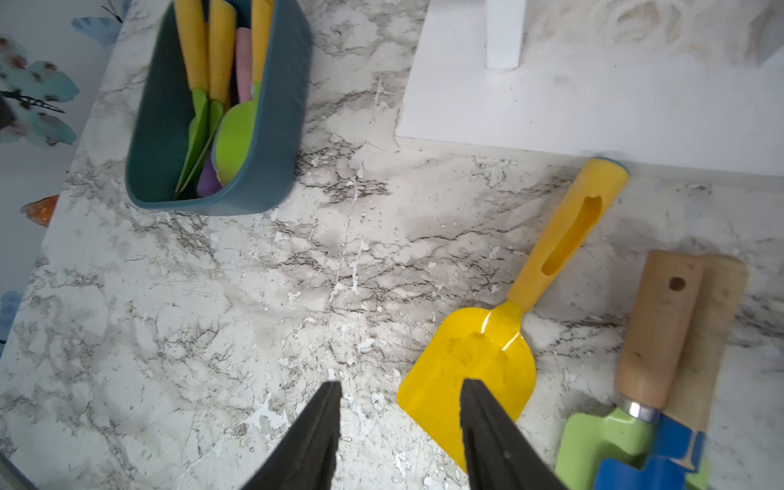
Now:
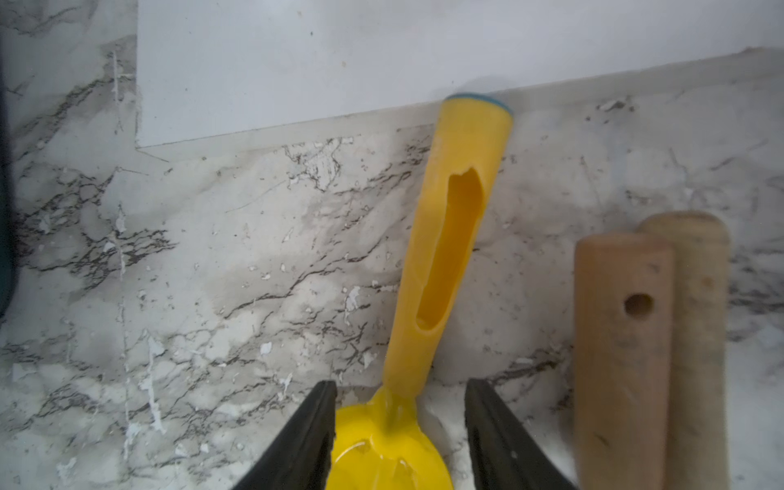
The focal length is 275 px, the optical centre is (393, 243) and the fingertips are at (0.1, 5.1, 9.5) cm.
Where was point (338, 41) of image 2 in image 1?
[531, 110]
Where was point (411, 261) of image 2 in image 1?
[548, 235]
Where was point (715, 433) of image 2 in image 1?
[709, 376]
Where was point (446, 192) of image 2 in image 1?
[581, 204]
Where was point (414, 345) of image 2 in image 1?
[535, 281]
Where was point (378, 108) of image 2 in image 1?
[547, 151]
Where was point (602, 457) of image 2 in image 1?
[635, 364]
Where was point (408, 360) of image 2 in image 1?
[529, 288]
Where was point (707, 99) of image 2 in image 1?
[766, 199]
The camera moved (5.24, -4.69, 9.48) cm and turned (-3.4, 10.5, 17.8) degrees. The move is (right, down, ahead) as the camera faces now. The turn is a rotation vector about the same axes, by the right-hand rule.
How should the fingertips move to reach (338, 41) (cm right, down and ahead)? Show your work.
In image 1: (531, 110)
Lens distortion: small
Corrected for the turn = (531, 110) rotated by (3.4, -10.5, -17.8) degrees = (430, 70)
Disparity in x = 430 - 338 = 92 px
Pixels from centre = 430 - 393 = 37 px
Depth = (focal length × move right - pixels from centre × move ahead) / disparity = (275 × 5.24 - 37 × 9.48) / 92 = (1441 - 350.76) / 92 = 1090.24 / 92 = 11.9 cm
Right of the camera ≈ -2.4 cm
Down from the camera ≈ -8.2 cm
Offset = (right, down, depth) - fingertips = (-2.4, -8.2, 11.9) - (0.1, 5.1, 9.5) = (-2.5, -13.3, 2.4) cm
Between the fingers? no
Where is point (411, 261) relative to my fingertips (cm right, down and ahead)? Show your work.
In image 1: (548, 235)
Lens distortion: small
Corrected for the turn = (548, 235) rotated by (3.4, -10.5, -17.8) degrees = (478, 184)
Disparity in y = 184 - 261 = -77 px
Pixels from centre = 184 - 243 = -59 px
Depth = (focal length × move down - pixels from centre × move ahead) / disparity = (275 × (-4.69) - (-59) × 9.48) / (-77) = (-1289.75 - (-559.32)) / (-77) = -730.43 / (-77) = 9.5 cm
Right of the camera = (x - centre x) × depth / focal length = (411 - 393) × 9.5 / 275 = 0.6 cm
Down from the camera = (y - centre y) × depth / focal length = (261 - 243) × 9.5 / 275 = 0.6 cm
Offset = (right, down, depth) - fingertips = (0.6, 0.6, 9.5) - (0.1, 5.1, 9.5) = (0.5, -4.5, 0.0) cm
Between the fingers? no
